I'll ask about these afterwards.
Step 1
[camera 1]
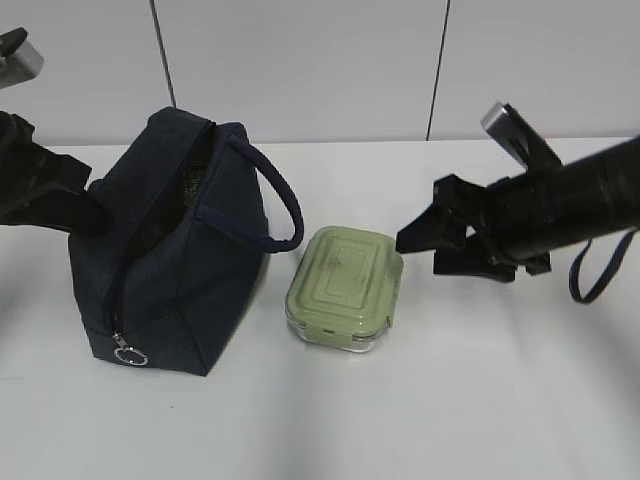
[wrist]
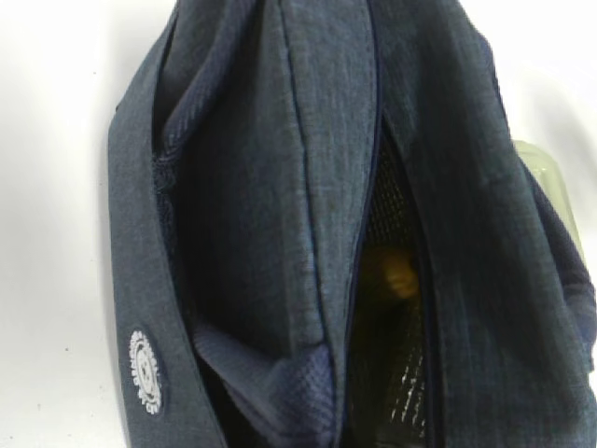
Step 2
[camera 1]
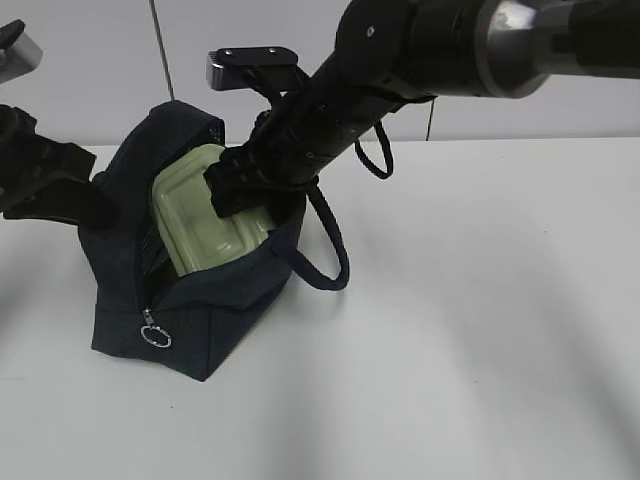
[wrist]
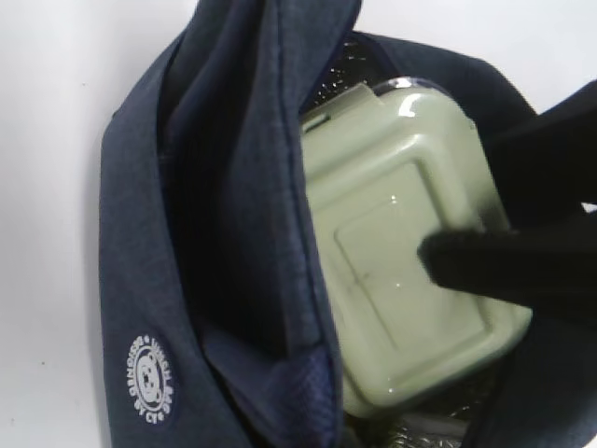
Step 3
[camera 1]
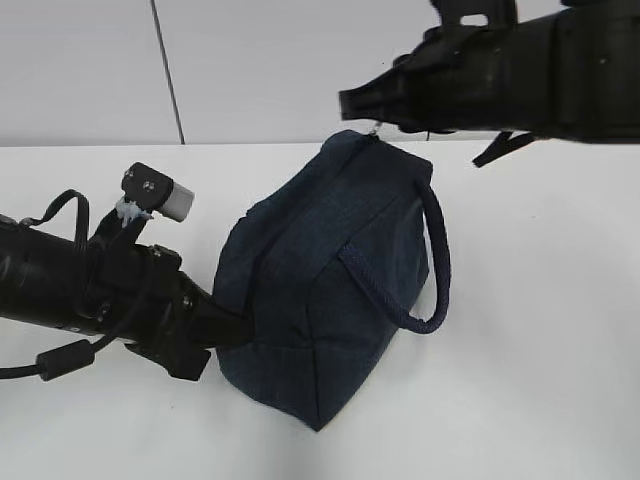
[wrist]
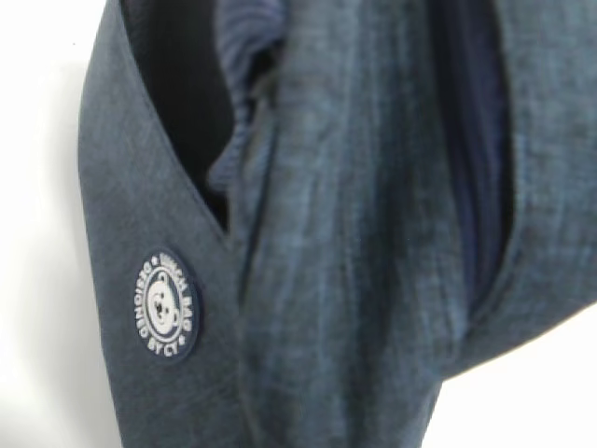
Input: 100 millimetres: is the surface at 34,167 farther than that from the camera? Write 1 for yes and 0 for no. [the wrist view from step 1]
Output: 1
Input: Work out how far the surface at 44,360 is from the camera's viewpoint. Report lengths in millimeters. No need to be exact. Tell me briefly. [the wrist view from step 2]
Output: Roughly 197 millimetres.
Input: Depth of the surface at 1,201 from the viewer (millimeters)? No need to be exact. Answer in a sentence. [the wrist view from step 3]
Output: It's about 233 millimetres away.
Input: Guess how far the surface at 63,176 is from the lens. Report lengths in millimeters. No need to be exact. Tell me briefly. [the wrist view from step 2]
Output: Maybe 211 millimetres.
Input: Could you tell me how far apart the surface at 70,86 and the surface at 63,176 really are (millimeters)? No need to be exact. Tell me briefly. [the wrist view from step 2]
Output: Straight line: 43 millimetres.
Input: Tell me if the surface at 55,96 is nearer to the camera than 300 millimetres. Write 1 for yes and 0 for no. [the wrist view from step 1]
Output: 1
